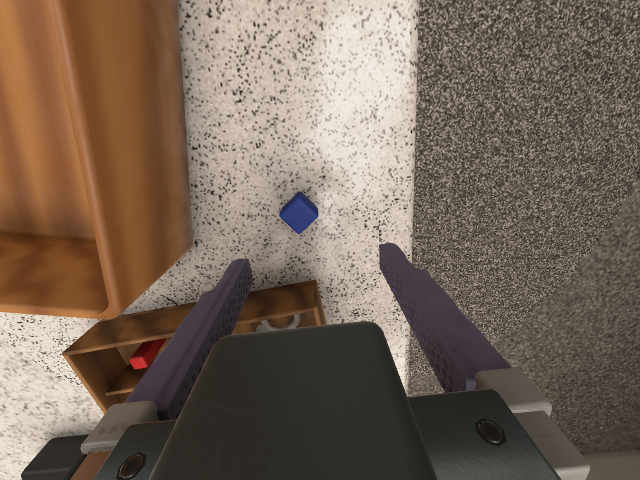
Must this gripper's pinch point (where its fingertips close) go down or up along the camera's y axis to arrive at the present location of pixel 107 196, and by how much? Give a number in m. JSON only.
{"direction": "up", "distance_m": 0.039}

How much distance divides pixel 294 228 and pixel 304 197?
0.103 ft

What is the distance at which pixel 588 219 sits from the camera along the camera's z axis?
1.20 m

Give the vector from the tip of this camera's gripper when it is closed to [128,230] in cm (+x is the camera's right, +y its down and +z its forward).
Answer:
(-12.1, -2.1, 0.4)

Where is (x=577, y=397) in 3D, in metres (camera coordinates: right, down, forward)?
(1.566, 0.958, 1.614)

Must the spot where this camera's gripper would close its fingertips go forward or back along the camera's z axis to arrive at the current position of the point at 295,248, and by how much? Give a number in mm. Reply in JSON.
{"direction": "forward", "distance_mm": 121}

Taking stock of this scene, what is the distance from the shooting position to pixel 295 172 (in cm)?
26.0

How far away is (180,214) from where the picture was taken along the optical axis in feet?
0.80

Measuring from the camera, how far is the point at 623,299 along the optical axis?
136.2cm

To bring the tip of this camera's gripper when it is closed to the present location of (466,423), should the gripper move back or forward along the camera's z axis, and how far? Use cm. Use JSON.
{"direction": "back", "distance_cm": 11.7}

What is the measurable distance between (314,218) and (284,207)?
0.101 ft

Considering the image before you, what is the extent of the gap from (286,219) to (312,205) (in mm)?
29

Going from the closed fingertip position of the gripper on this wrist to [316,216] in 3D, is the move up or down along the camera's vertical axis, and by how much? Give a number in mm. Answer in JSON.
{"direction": "up", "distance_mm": 37}

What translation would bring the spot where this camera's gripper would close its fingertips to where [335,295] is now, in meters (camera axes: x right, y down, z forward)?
(0.021, 0.051, 0.144)

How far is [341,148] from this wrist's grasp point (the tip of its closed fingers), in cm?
13.5

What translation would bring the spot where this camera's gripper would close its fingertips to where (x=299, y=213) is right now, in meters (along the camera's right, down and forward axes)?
(-0.016, -0.039, 0.078)

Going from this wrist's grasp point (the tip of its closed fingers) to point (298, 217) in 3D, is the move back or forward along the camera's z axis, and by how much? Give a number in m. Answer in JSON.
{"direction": "forward", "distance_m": 0.079}

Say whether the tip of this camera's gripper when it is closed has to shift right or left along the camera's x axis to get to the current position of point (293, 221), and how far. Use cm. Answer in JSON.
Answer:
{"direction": "left", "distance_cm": 2.2}

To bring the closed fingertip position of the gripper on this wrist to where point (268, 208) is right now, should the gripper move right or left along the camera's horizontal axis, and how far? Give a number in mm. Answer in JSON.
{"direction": "left", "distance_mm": 50}

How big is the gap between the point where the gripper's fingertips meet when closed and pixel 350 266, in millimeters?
137
